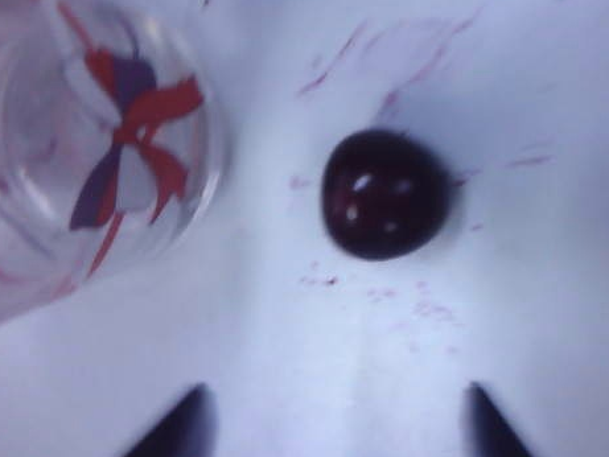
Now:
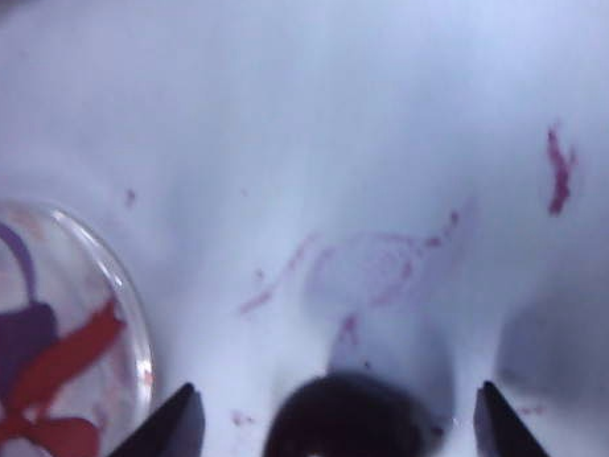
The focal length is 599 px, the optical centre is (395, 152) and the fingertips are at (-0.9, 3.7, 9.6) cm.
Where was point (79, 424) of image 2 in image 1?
[173, 161]
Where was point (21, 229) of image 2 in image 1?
[125, 12]
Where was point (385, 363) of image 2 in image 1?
[418, 131]
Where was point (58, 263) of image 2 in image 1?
[152, 43]
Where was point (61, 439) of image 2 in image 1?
[161, 164]
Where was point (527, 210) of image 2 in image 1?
out of view
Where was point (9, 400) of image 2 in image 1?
[126, 115]
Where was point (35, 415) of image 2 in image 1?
[143, 135]
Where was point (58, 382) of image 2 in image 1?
[159, 120]
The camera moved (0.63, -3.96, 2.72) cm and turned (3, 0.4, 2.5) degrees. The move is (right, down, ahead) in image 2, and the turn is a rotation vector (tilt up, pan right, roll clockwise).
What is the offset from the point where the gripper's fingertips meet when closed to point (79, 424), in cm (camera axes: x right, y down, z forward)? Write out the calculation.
In image 1: (173, 161)
Lens distortion: small
Corrected for the turn = (173, 161) rotated by (-3, -0.4, -2.5) degrees = (169, 202)
Shift in y = 202 - 424 = -222 px
Pixels from centre = 202 - 152 = 50 px
Depth = (focal length * move down - pixels from centre * move ahead) / shift = (599 * (-3.96) - 50 * 2.72) / (-222) = (-2372.04 - 136) / (-222) = -2508.04 / (-222) = 11.3 cm
Right of the camera = (x - centre x) * depth / focal length = (79 - 395) * 11.3 / 599 = -6.0 cm
Down from the camera = (y - centre y) * depth / focal length = (424 - 152) * 11.3 / 599 = 5.1 cm
Offset = (right, down, depth) - fingertips = (-6.0, 5.1, 11.3) - (-0.9, 3.7, 9.6) = (-5.1, 1.4, 1.7) cm
Between the fingers? no
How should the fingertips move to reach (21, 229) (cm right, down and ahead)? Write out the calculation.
In image 1: (125, 12)
Lens distortion: small
Corrected for the turn = (125, 12) rotated by (-3, -0.4, -2.5) degrees = (118, 56)
Shift in y = 56 - 229 = -173 px
Pixels from centre = 56 - 152 = -96 px
Depth = (focal length * move down - pixels from centre * move ahead) / shift = (599 * (-3.96) - (-96) * 2.72) / (-173) = (-2372.04 - (-261.12)) / (-173) = -2110.92 / (-173) = 12.2 cm
Right of the camera = (x - centre x) * depth / focal length = (21 - 395) * 12.2 / 599 = -7.6 cm
Down from the camera = (y - centre y) * depth / focal length = (229 - 152) * 12.2 / 599 = 1.6 cm
Offset = (right, down, depth) - fingertips = (-7.6, 1.6, 12.2) - (-0.9, 3.7, 9.6) = (-6.7, -2.1, 2.6) cm
Between the fingers? no
